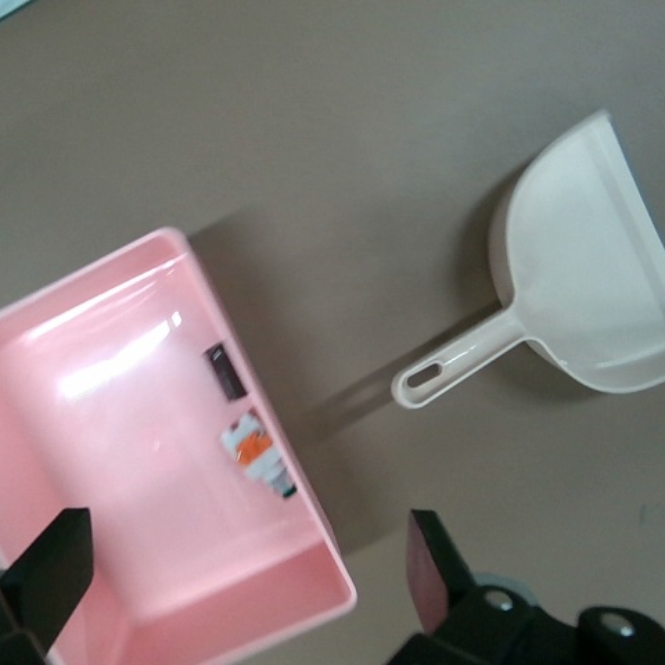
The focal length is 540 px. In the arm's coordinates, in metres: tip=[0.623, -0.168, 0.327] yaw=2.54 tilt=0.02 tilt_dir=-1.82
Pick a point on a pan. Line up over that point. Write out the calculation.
Pan: at (592, 294)
Spot straight below the gripper: (275, 380)
Gap right in the image ≈ 0.289 m
Gap up in the image ≈ 0.074 m
Image right, in the arm's axes = (cos(yaw), sin(yaw)) = (cos(2.54), sin(2.54)) = (-0.824, 0.566)
Image up, in the arm's axes = (-sin(yaw), cos(yaw)) = (-0.566, -0.824)
Move = gap right * image right + gap up * image up = 0.289 * (-0.824, 0.566) + 0.074 * (-0.566, -0.824) = (-0.280, 0.103) m
Target = tip + move = (0.623, -0.168) + (-0.280, 0.103) = (0.343, -0.065) m
Length of the move = sqrt((-0.280)^2 + 0.103^2) = 0.298 m
Lined up before the move (within 0.02 m)? 0.298 >= 0.02, so no
